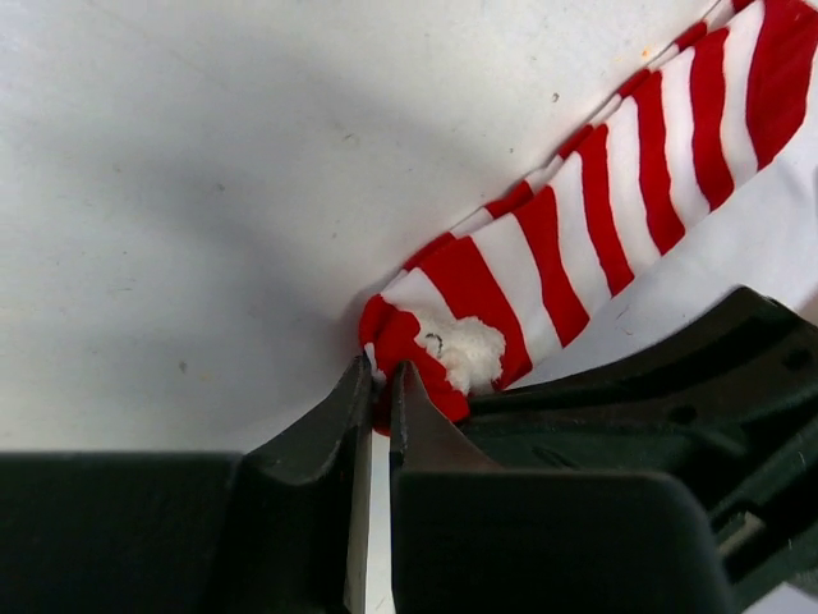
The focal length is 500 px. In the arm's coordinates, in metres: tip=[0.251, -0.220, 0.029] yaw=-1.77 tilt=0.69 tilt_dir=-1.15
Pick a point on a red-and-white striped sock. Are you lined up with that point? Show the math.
Red-and-white striped sock: pixel (509, 284)
Spot straight below the gripper: (353, 338)
Offset right in the image ~ 0.056 m
Offset up in the image ~ 0.009 m
Image right, in the arm's axes = (cos(yaw), sin(yaw)) = (cos(-1.77), sin(-1.77)) = (-0.198, -0.980)
Image up, in the arm's axes = (-sin(yaw), cos(yaw)) = (0.980, -0.198)
Move = offset right * image right + offset up * image up = 0.056 * (-0.198, -0.980) + 0.009 * (0.980, -0.198) = (-0.002, -0.057) m
Target = tip + move = (0.251, -0.220) + (-0.002, -0.057) = (0.249, -0.277) m
Distance to move = sqrt((-0.002)**2 + (-0.057)**2) = 0.057 m
Lined up (within 0.02 m)? 0.057 >= 0.02, so no
